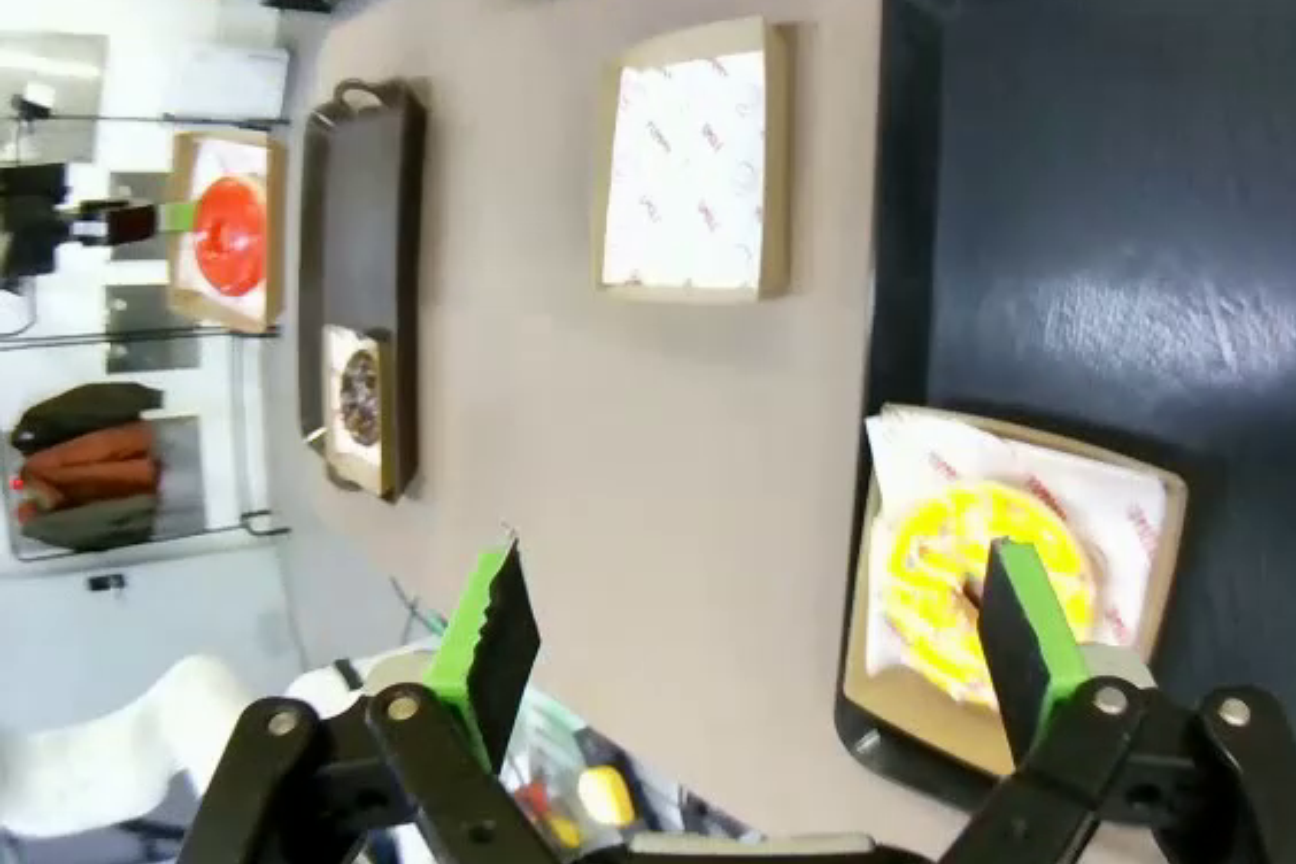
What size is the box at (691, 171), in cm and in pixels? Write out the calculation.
Actual size ≈ 15.1 cm
Endpoints: (691, 31), (691, 299)
Size in pixels = 299 - 31 = 268 px
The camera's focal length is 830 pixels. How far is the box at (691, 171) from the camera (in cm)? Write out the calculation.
Depth = focal length · actual size / size in pixels = 830 · 15.1 / 268 = 46.8 cm
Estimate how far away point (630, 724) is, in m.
0.534
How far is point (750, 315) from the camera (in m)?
0.446
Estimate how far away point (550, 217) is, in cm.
56.5
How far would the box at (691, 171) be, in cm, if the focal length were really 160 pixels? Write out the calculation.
Depth = focal length · actual size / size in pixels = 160 · 15.1 / 268 = 9.0 cm
